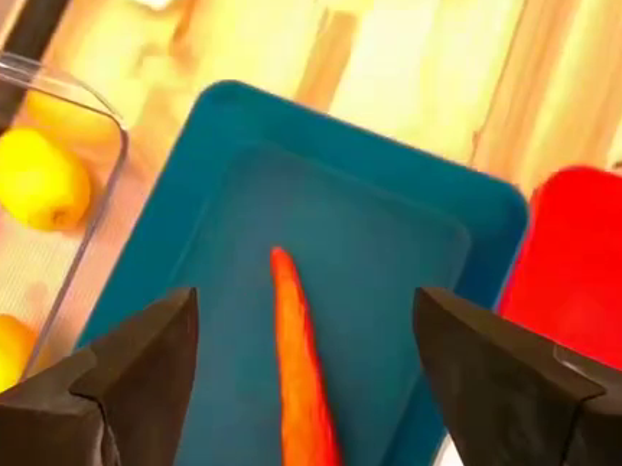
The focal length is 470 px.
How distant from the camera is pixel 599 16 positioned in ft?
1.069

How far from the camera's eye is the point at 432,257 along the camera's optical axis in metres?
0.303

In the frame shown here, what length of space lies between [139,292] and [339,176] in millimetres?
148

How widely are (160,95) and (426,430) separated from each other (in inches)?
10.91

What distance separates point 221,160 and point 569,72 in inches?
9.23

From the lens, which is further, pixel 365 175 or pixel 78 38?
pixel 78 38

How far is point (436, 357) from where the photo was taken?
9.7 cm

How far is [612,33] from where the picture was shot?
1.061 feet

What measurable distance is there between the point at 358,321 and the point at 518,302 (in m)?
0.096

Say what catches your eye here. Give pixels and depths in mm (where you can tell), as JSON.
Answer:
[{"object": "dark blue bin", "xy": [375, 224], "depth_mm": 308}, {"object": "orange carrot", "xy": [293, 354], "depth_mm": 271}, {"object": "clear bin", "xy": [13, 152]}]

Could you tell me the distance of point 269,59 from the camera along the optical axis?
33.3 cm

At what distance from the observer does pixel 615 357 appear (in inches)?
9.29

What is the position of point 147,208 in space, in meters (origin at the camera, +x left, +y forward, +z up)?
(0.089, 0.247, 0.013)

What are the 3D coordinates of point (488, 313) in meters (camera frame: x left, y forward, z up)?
(-0.033, 0.093, -0.015)

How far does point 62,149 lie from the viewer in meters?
0.284

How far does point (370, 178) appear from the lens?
303 mm

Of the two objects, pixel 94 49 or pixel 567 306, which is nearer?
pixel 567 306

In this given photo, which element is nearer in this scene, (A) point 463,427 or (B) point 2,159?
(A) point 463,427
